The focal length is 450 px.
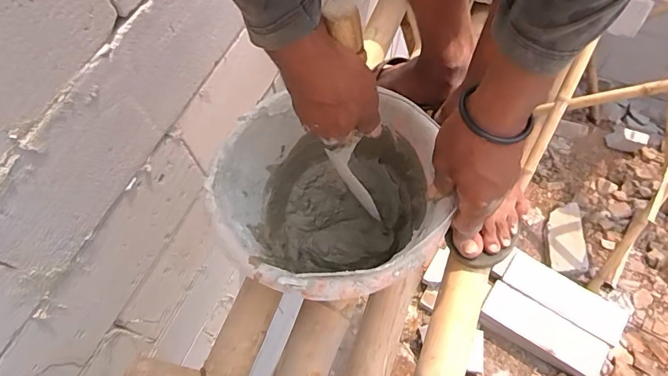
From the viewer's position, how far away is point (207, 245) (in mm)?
1046

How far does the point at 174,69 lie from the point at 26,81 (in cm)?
24.2

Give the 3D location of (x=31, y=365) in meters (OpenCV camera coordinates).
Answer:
(-0.446, 0.261, 0.659)

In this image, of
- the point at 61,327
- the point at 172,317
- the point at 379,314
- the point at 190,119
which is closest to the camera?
the point at 379,314

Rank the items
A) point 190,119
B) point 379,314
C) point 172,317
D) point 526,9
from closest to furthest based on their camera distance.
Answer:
point 526,9, point 379,314, point 190,119, point 172,317

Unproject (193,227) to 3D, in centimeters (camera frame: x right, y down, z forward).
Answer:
(-29.8, 8.3, 94.8)

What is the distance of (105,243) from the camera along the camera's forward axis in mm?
711

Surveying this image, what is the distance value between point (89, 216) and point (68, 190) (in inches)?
2.91

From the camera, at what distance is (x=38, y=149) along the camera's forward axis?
520 millimetres

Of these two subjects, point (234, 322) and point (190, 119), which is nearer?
point (234, 322)

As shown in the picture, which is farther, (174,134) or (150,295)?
(150,295)

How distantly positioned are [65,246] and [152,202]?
17.2cm

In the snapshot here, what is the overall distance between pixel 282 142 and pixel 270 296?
0.201m

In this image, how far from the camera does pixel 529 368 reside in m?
2.567

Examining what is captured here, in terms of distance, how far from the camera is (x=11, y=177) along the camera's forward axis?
1.664 feet

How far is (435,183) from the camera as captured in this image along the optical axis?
0.421m

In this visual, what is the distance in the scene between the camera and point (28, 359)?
0.650 m

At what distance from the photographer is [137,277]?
2.760 feet

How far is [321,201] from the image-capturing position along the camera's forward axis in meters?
0.605

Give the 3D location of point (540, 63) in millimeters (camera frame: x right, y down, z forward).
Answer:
(137, -83, 297)

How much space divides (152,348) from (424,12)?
0.883 m

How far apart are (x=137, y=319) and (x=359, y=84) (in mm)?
758

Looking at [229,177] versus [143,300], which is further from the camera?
[143,300]
